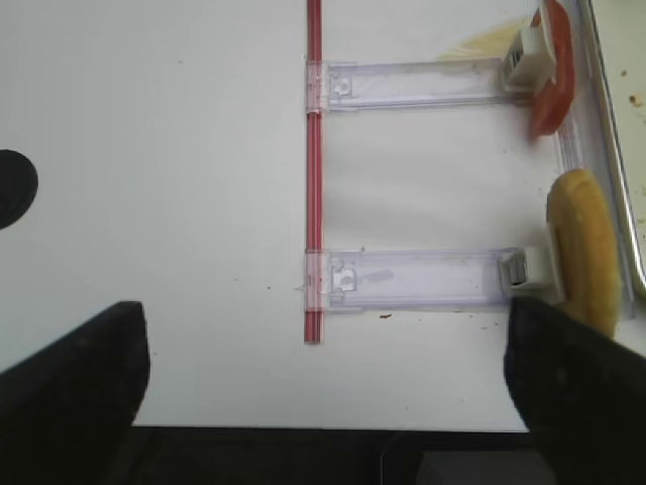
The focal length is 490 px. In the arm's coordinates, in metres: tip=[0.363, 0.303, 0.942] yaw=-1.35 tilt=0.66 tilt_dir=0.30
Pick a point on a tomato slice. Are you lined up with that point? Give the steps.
Tomato slice: pixel (554, 71)
Spot straight below the gripper: (341, 350)
Offset right in the image ≈ 0.128 m
Offset up in the image ≈ 0.157 m
Image right, in the arm's axes = (cos(yaw), sin(yaw)) = (cos(-1.35), sin(-1.35)) = (0.219, -0.976)
Image up, in the arm's axes = (-sin(yaw), cos(yaw)) = (0.976, 0.219)
Move = offset right × image right + offset up × image up = 0.128 × (0.219, -0.976) + 0.157 × (0.976, 0.219) = (0.181, -0.091) m
New position = tip + move = (0.363, 0.303) + (0.181, -0.091) = (0.544, 0.212) m
Length of the move = √(0.181² + (-0.091)²) = 0.203 m
Lined up (within 0.02 m)? 0.203 ≥ 0.02, so no
